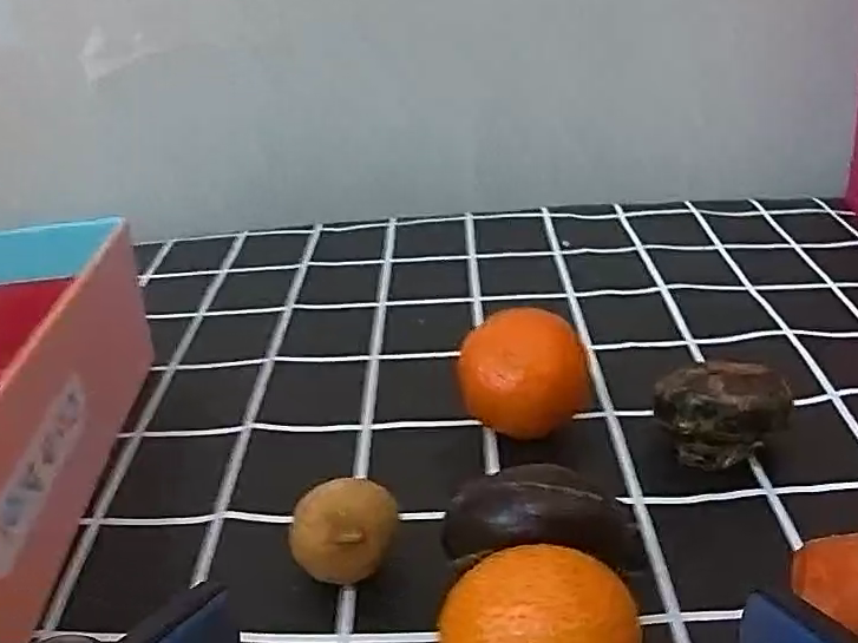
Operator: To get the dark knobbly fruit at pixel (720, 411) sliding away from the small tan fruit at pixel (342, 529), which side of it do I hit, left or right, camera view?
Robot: left
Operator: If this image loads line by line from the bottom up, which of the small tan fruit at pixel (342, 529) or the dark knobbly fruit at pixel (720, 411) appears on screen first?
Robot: the small tan fruit
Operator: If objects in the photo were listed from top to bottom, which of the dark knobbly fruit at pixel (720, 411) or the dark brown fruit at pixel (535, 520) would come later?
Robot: the dark brown fruit
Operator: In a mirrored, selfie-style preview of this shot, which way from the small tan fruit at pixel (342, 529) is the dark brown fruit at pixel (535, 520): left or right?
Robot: left
